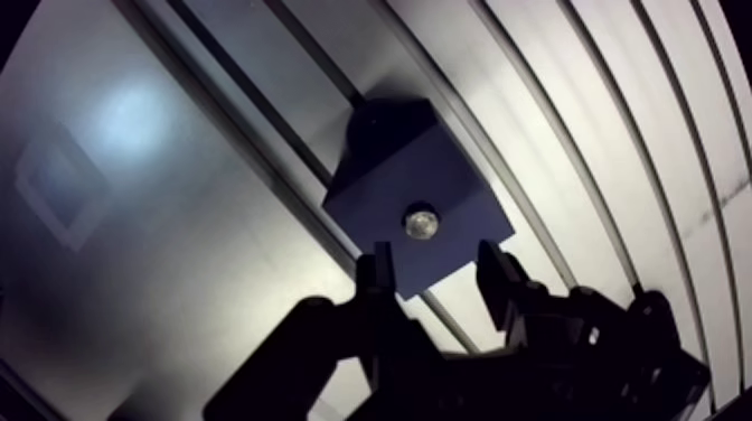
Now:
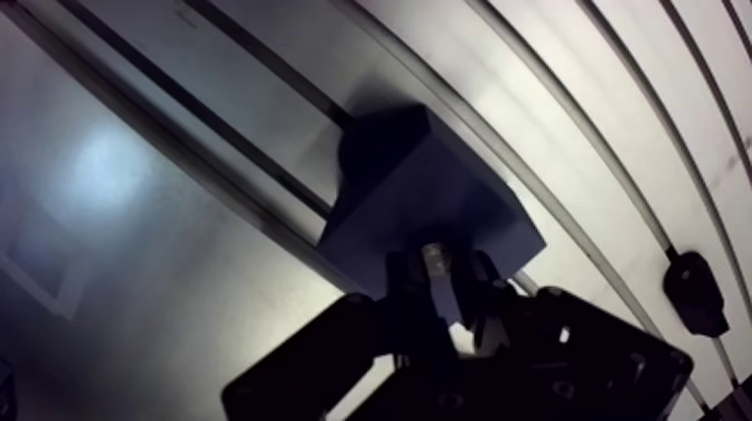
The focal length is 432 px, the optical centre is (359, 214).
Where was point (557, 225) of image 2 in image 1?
[534, 237]
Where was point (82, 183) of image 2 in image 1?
[120, 125]
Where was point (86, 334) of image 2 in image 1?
[89, 267]
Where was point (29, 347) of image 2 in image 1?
[28, 272]
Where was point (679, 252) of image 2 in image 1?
[645, 289]
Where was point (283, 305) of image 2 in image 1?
[281, 268]
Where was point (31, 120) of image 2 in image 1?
[84, 59]
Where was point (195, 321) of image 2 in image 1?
[196, 270]
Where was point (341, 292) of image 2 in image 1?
[335, 265]
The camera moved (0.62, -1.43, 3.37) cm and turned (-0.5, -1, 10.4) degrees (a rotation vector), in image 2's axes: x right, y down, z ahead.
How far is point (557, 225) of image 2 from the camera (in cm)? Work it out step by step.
In image 1: (534, 237)
Lens distortion: too large to triangulate
Estimated depth: about 26.1 cm
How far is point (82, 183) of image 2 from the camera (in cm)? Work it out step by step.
In image 1: (120, 125)
Lens distortion: too large to triangulate
Estimated depth: about 24.2 cm
